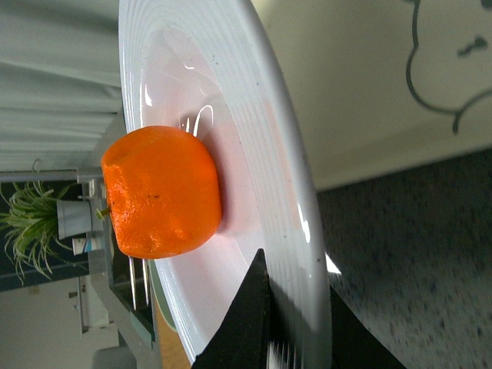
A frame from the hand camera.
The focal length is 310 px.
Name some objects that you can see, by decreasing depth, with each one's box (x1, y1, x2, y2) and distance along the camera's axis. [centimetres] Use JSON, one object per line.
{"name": "white curtain", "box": [0, 0, 121, 171], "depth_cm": 60.1}
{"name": "orange mandarin", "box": [101, 126, 221, 259], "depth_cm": 14.0}

